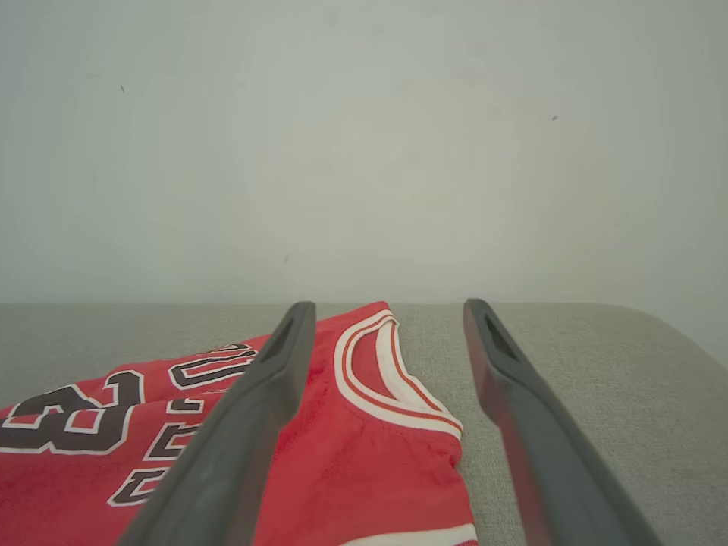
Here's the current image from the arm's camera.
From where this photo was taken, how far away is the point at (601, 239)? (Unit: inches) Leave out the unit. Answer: 20.9
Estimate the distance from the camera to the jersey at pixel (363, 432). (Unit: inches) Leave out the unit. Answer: 9.4
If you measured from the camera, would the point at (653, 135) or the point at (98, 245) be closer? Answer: point at (653, 135)
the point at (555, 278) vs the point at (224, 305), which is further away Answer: point at (555, 278)
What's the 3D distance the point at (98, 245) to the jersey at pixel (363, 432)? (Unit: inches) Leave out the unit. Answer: 23.0
